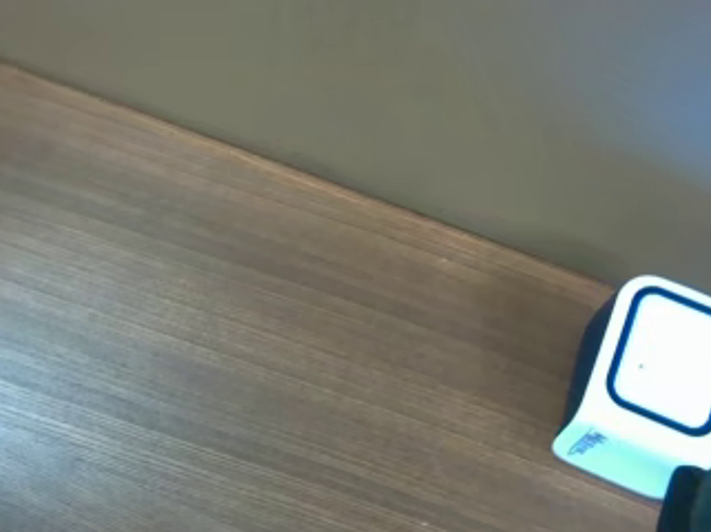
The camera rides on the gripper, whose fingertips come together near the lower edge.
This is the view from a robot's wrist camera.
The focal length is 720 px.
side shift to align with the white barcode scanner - Right 23.5 cm
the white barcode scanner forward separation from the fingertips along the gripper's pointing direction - 31.9 cm
